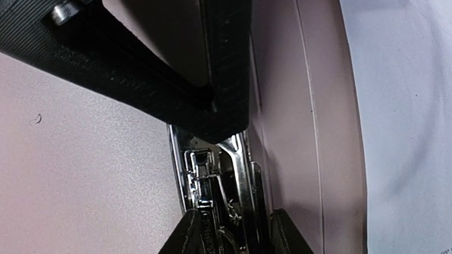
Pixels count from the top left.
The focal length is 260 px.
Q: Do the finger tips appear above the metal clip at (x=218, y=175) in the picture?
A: No.
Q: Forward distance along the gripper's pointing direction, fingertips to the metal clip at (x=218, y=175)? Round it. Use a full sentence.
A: Measured along the approach axis, the fingertips are short of the metal clip at (x=218, y=175) by 1 centimetre.
